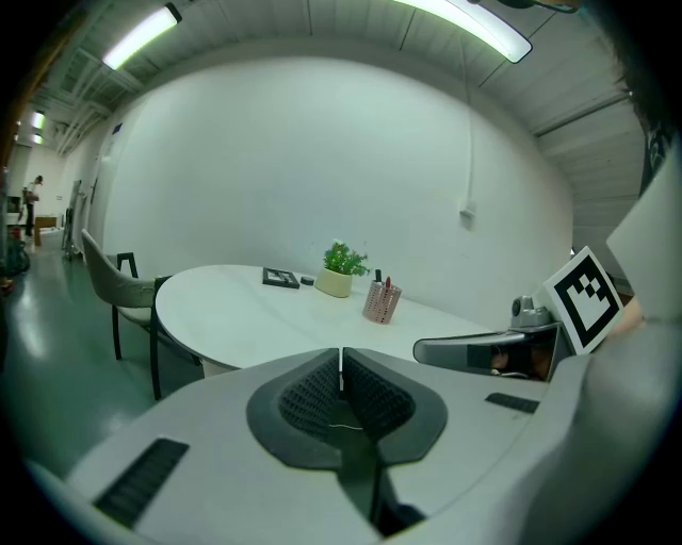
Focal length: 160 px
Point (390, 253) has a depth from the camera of 31.6 inches.
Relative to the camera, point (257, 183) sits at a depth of 29.6 inches.
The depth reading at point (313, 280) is 24.6 inches.
